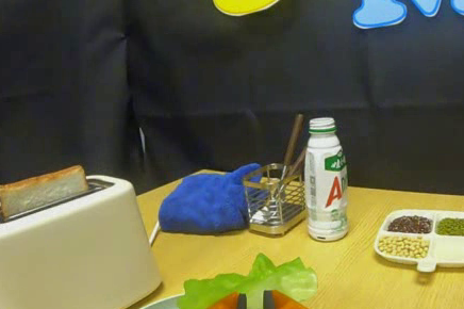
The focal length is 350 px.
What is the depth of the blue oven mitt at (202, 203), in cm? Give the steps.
Physical size ≈ 15.1 cm
Opposite edges: (159, 212), (244, 196)
Size in the image = √((244 - 159)² + (212 - 196)²) = 86 px
Distance = focal length · physical size / size in the image = 350 · 15.1 / 86 = 61.5 cm
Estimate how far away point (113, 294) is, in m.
0.341
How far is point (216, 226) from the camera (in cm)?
55.5
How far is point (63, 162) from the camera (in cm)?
104.6
